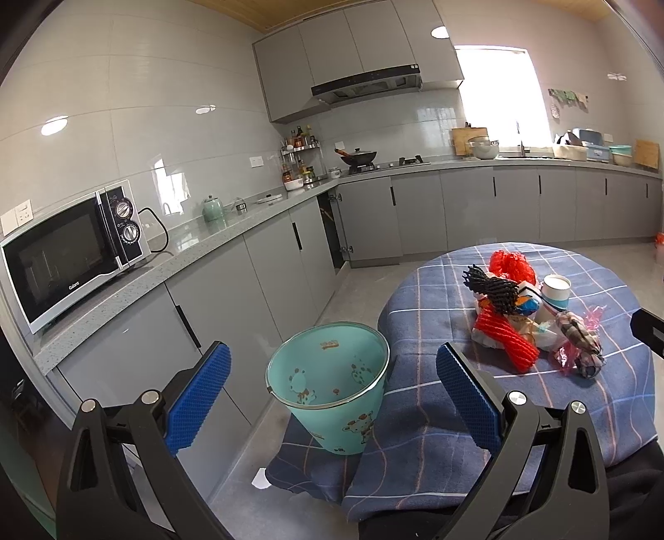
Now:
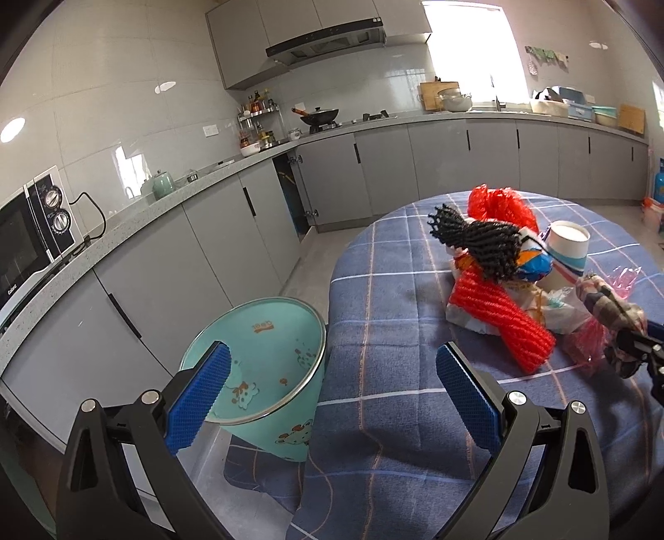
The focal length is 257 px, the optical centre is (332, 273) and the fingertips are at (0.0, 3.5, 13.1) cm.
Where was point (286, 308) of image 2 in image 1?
[353, 330]
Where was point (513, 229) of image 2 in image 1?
[514, 284]
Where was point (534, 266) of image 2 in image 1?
[526, 306]
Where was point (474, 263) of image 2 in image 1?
[490, 304]
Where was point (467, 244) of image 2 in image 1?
[487, 292]
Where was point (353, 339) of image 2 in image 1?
[411, 350]
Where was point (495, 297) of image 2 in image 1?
[501, 324]
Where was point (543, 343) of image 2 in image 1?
[531, 353]
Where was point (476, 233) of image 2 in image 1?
[492, 285]
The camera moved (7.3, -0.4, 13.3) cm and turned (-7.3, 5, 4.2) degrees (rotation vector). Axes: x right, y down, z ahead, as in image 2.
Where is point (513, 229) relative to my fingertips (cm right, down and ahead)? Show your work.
Match in image 1: (514, 284)
Lens distortion: too large to triangulate
Estimated depth ≈ 15.7 cm
Right of the camera ≈ 13.8 cm
Down from the camera ≈ -3.3 cm
Offset = (right, down, depth) − fingertips = (13.8, -3.3, 15.7) − (0.0, 3.5, 13.1) = (13.8, -6.8, 2.6) cm
Between the fingers? no
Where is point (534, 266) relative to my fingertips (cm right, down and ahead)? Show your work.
Match in image 1: (526, 306)
Lens distortion: too large to triangulate
Estimated depth ≈ 16.3 cm
Right of the camera ≈ 16.7 cm
Down from the camera ≈ -0.5 cm
Offset = (right, down, depth) − fingertips = (16.7, -0.5, 16.3) − (0.0, 3.5, 13.1) = (16.7, -4.0, 3.2) cm
Between the fingers? no
